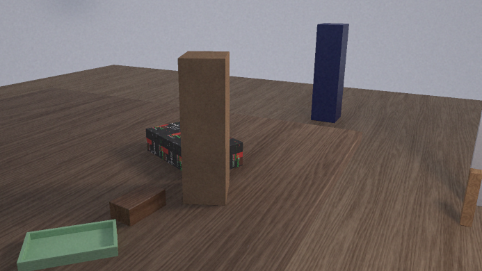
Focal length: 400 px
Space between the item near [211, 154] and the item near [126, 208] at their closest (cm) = 2.8 centimeters
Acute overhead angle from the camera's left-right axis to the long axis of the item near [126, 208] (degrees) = 58°
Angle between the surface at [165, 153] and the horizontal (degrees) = 90°
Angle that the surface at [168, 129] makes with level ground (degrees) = 0°
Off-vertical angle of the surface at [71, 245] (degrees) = 90°
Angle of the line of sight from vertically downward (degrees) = 71°
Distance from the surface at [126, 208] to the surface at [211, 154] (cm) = 15.2 centimeters
